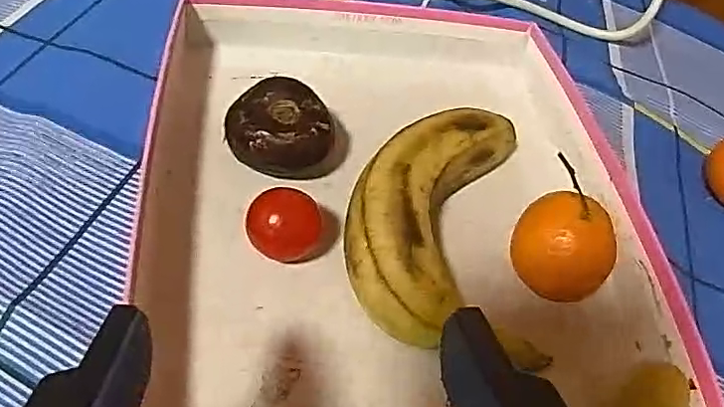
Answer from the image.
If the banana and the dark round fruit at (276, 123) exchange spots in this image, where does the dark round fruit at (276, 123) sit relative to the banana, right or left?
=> right
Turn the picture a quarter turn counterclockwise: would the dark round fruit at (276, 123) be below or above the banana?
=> below
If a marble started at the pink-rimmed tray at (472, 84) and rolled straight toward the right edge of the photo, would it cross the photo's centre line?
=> no
